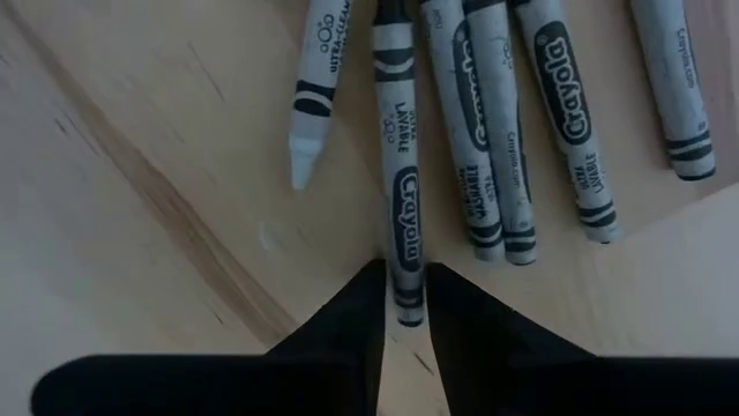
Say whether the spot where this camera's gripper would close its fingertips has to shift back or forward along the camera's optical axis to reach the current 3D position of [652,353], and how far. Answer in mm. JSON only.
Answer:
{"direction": "forward", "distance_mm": 21}

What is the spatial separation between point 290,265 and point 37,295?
0.07 metres

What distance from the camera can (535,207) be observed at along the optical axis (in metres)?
0.10

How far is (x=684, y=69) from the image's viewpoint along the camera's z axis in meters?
0.09

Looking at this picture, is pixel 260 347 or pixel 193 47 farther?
pixel 260 347

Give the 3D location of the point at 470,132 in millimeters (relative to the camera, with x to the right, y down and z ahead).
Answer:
(23, -18, 86)

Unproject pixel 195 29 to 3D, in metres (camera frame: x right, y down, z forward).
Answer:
(-0.036, -0.037, 0.076)

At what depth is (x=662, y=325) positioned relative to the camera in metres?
0.12

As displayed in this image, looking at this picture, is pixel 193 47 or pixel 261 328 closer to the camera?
pixel 193 47

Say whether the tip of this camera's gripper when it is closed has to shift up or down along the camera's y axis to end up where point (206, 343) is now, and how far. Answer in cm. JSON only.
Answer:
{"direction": "down", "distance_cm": 2.0}

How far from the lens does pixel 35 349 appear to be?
10.3 cm

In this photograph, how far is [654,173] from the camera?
101mm

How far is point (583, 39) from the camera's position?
85 mm

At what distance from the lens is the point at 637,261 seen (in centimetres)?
11.3

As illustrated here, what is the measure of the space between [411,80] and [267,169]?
3.9cm

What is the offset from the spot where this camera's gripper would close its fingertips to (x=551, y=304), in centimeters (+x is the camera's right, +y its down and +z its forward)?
(4.5, 1.1, 0.7)

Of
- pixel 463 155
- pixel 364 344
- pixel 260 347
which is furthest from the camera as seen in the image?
pixel 260 347

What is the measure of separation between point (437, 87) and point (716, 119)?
7.5cm

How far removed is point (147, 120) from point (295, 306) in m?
0.06

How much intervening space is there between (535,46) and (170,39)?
3.02 inches

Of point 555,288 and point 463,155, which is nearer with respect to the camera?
point 463,155

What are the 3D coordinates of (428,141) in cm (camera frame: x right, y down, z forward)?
(1.4, -1.7, 9.1)

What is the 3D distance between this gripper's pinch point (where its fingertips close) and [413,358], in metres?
0.03

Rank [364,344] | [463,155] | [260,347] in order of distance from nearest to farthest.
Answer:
[364,344] → [463,155] → [260,347]

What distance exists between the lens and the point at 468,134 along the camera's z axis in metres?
0.09

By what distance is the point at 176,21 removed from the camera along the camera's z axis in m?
0.07
